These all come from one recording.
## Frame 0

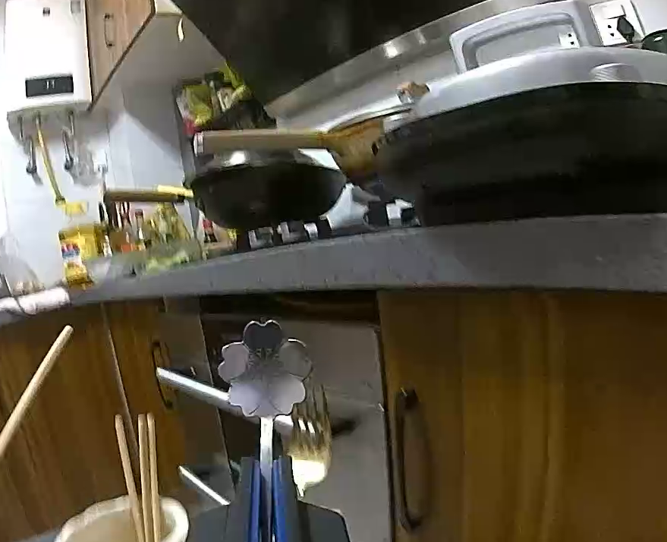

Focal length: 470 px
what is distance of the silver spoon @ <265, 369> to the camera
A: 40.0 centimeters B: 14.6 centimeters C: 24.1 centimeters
B
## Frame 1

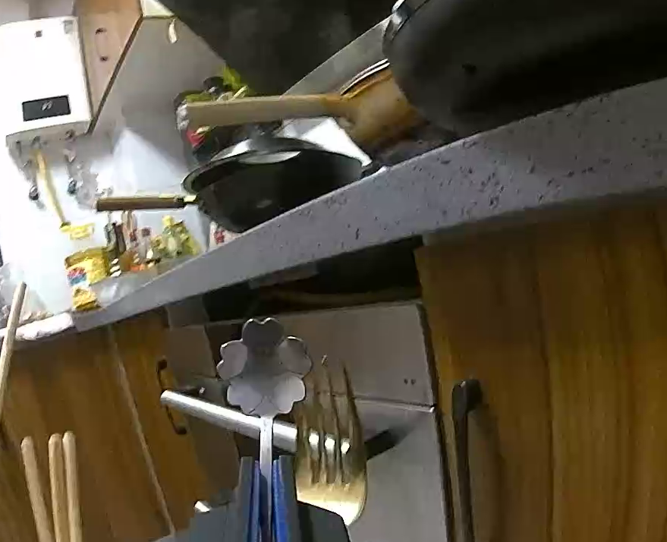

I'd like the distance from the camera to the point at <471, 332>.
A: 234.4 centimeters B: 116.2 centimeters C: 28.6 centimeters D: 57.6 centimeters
C
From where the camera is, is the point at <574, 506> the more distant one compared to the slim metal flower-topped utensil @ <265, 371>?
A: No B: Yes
B
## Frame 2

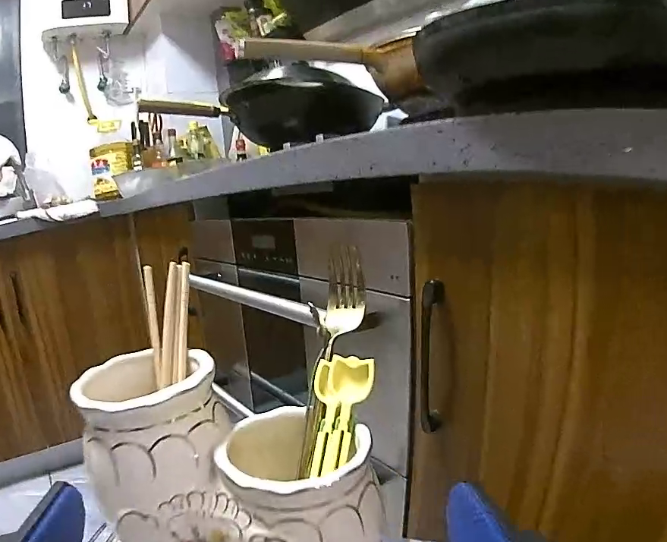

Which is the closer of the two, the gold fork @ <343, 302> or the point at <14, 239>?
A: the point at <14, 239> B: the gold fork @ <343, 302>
B
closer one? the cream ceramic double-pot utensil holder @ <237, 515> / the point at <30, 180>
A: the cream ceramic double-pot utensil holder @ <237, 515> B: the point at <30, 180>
A
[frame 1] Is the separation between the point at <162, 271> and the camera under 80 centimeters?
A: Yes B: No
B
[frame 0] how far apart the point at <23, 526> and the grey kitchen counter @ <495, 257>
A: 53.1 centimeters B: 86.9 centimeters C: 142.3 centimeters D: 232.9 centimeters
C
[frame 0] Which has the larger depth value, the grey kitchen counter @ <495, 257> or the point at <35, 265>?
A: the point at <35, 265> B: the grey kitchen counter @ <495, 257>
A
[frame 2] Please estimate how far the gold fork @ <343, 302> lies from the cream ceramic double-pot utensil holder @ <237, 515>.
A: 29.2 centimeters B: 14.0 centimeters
B
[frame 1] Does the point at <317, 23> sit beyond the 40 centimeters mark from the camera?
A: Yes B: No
A
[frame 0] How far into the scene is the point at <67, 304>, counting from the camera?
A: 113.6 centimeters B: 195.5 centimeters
A
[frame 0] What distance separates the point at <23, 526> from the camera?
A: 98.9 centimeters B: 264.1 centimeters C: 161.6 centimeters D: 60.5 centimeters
A
